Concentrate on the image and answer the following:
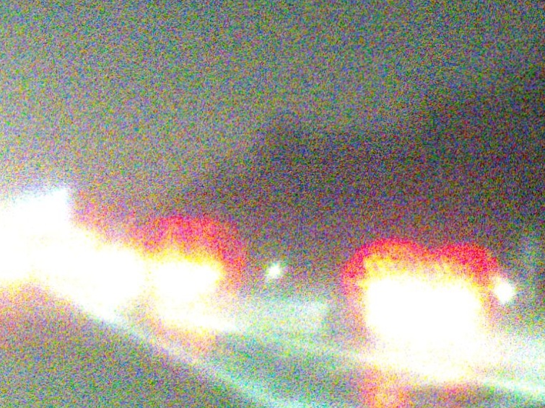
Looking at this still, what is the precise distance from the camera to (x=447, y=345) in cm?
4451

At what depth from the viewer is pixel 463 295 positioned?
44.6 m

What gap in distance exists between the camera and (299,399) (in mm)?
25406

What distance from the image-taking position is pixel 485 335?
44.7 m
